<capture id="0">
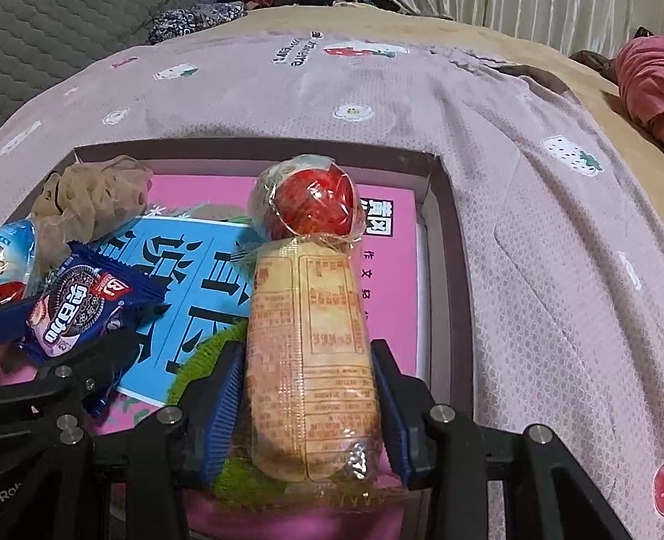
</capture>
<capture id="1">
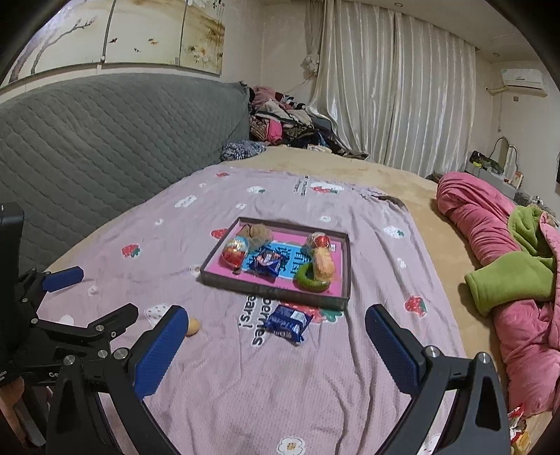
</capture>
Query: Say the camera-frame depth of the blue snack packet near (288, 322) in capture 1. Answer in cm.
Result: 32.8
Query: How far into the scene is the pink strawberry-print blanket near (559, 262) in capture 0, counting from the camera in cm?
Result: 17.7
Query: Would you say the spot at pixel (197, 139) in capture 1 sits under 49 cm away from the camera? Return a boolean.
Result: false
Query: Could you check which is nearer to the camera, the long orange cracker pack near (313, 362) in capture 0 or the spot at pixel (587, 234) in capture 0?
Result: long orange cracker pack near (313, 362) in capture 0
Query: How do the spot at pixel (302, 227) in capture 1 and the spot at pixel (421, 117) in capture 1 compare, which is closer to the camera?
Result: spot at pixel (302, 227) in capture 1
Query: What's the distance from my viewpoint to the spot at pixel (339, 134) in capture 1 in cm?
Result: 228.8
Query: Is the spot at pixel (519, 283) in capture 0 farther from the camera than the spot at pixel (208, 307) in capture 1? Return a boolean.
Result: false
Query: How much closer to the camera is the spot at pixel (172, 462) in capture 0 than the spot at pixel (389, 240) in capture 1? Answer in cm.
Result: 51.0
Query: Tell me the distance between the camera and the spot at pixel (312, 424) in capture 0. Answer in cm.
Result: 8.4
